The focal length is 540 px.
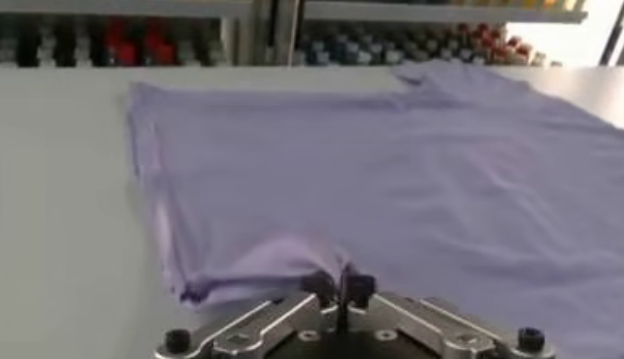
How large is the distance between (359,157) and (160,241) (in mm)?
209

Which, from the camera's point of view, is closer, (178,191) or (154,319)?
(154,319)

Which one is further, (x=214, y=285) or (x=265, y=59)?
(x=265, y=59)

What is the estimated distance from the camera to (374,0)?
1.225 m

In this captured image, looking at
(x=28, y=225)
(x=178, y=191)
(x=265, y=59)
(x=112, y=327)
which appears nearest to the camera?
(x=112, y=327)

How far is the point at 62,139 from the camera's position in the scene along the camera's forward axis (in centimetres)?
44.0

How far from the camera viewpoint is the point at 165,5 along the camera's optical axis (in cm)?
103.4

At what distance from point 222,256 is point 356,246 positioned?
0.316 ft

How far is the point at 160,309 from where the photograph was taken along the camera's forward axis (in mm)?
315

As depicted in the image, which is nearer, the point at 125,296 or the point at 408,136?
the point at 125,296

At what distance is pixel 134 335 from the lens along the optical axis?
0.297 metres

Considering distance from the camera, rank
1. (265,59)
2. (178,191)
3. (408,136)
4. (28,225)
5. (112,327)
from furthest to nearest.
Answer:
(265,59) → (408,136) → (178,191) → (28,225) → (112,327)

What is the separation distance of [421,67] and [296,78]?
0.189 meters

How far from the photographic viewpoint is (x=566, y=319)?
350 millimetres

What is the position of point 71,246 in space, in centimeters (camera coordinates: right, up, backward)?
(-15.6, -4.3, -34.4)

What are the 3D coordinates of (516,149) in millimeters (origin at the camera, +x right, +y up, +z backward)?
(212, 31, -554)

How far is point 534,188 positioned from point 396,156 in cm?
12.8

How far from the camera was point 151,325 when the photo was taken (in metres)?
0.304

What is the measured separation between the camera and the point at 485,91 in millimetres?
673

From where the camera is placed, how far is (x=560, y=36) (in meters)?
2.022

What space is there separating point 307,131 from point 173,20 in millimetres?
894

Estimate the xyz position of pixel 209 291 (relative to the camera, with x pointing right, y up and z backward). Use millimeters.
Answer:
(-61, -66, -317)

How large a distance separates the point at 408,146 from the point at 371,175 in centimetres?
7.6
